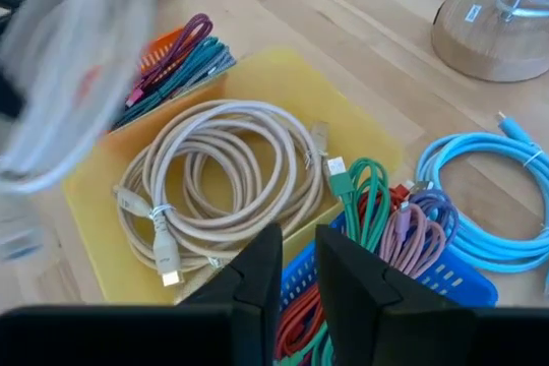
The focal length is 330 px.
Left or right: where is the tray seen at column 100, row 193 relative to the jaws?
left

The tray seen at column 100, row 193: still ahead of the fingertips after they advance 40 centimetres in the direction they face?
no

